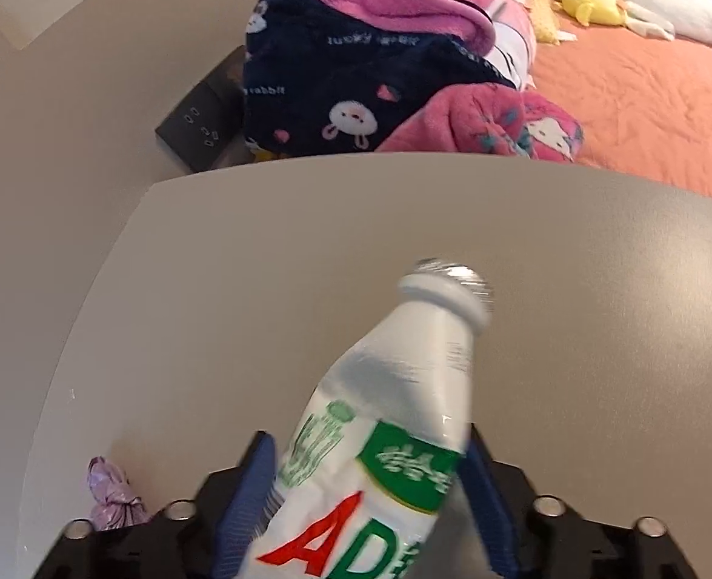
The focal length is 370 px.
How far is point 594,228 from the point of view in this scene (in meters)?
0.142

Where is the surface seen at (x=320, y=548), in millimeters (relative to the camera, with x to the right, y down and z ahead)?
(-9, 64, 76)

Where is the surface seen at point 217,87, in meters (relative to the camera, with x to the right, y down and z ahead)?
(-0.162, -0.243, 0.372)

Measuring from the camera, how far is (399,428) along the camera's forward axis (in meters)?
0.090

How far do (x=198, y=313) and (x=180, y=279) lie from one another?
0.130ft

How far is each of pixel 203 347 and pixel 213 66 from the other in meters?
0.360

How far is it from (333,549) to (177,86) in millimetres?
434

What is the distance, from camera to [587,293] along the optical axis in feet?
0.426

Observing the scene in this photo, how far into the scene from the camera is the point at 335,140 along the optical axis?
332 mm

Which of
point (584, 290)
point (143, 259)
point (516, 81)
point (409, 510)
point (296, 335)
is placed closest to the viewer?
point (409, 510)

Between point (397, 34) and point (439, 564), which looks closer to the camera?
point (439, 564)

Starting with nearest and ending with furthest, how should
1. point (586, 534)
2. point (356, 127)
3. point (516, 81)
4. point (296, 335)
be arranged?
point (586, 534) < point (296, 335) < point (356, 127) < point (516, 81)

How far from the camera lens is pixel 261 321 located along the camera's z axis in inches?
7.22

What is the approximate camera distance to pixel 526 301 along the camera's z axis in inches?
5.45

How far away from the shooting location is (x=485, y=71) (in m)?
0.274

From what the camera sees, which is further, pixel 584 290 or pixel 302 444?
pixel 584 290

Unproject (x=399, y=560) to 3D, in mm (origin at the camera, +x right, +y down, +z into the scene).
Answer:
(11, 68, 76)

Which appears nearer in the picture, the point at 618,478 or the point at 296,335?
the point at 618,478

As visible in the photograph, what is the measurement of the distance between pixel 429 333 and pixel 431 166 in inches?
4.94

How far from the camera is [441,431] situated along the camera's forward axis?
87mm

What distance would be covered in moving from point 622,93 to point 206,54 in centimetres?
75.1

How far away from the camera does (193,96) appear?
349 mm

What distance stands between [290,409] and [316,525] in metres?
0.075
